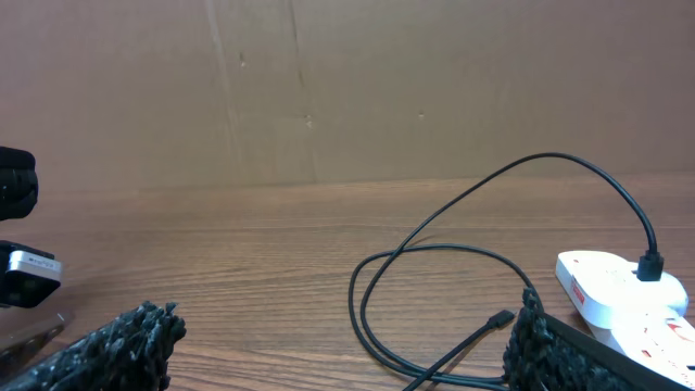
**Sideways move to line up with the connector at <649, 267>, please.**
9.0 in to the right

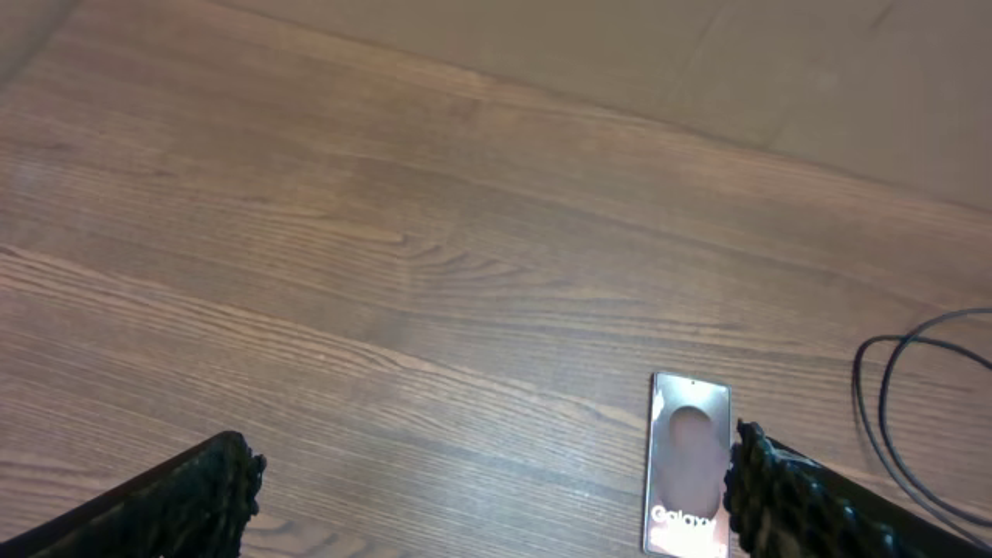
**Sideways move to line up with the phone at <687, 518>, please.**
6.8 in to the right

